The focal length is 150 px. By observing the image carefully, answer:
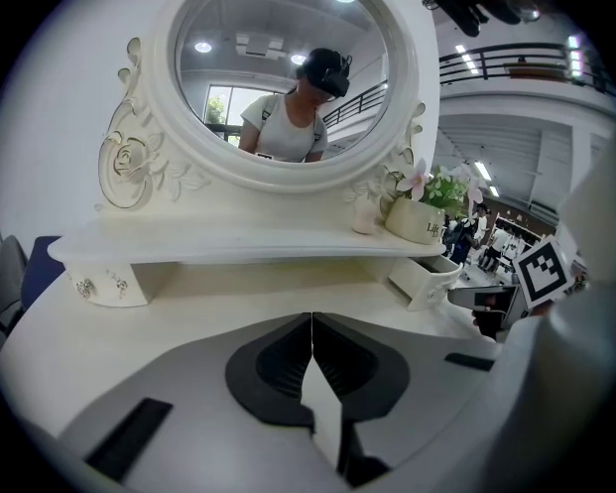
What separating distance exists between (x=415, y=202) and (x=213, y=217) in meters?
0.35

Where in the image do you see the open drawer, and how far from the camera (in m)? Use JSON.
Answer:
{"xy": [431, 279], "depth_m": 0.190}

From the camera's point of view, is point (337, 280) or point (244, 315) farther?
point (337, 280)

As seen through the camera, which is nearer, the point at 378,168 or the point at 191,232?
the point at 191,232

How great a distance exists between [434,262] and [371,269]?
163 mm

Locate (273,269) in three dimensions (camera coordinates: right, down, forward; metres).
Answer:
(-0.063, 0.042, 0.269)

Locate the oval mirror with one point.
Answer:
[283,79]

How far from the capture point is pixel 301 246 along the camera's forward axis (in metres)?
0.17

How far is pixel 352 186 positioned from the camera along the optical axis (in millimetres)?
273

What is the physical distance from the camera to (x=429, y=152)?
32.7 centimetres

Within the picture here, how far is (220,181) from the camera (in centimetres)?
19.9

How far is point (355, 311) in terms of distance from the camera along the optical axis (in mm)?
211

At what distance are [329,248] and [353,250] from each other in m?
0.03

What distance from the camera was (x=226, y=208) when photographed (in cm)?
22.1

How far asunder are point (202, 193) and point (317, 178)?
18.6cm

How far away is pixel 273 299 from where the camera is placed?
212 millimetres

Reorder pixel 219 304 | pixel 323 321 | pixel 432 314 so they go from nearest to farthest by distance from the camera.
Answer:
pixel 323 321 < pixel 219 304 < pixel 432 314

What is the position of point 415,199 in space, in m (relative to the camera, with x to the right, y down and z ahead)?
(0.187, -0.080, 0.222)

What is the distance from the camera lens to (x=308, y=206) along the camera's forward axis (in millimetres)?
263
